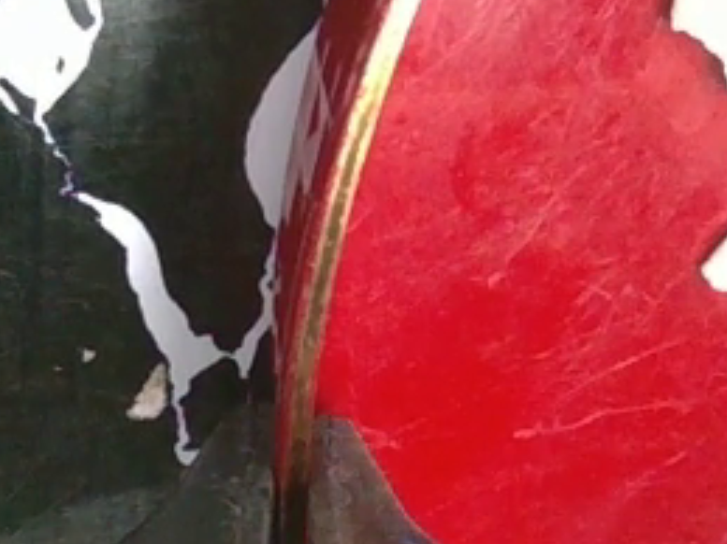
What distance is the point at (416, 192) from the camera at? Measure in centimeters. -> Depth: 13.6 centimeters.
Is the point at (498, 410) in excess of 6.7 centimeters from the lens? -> yes
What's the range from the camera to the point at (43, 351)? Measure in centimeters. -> 13.2 centimeters or so.
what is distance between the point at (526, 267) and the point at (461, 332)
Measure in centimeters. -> Looks like 1.1 centimeters.
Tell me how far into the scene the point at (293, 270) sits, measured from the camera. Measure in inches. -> Roughly 4.7 inches.
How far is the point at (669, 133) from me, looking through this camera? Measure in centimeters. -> Depth: 14.7 centimeters.
